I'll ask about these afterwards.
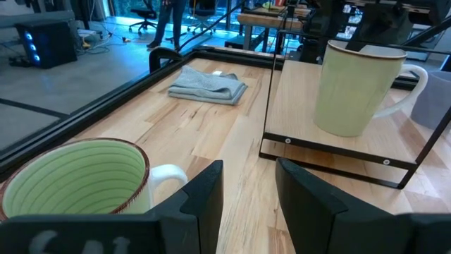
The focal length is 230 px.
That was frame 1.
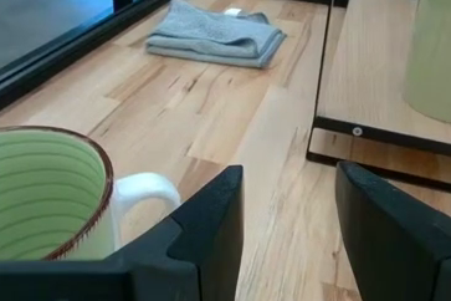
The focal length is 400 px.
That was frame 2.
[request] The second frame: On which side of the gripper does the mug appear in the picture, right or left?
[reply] Left
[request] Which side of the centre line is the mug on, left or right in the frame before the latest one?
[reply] Left
